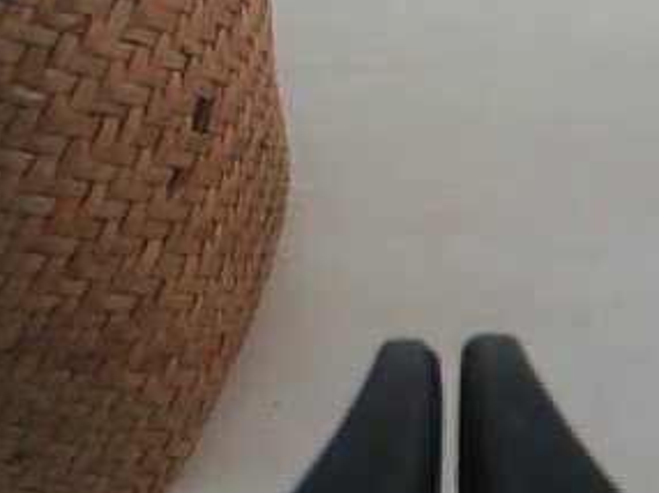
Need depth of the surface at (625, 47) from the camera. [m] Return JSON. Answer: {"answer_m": 0.458}
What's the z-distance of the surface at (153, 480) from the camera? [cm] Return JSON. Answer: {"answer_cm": 31.2}
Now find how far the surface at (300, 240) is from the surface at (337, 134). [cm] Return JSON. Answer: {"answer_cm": 6.1}
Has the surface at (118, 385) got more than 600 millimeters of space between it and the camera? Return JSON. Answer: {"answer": false}
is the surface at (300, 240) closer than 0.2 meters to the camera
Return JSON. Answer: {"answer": false}
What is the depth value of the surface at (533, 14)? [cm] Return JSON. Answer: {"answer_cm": 48.3}
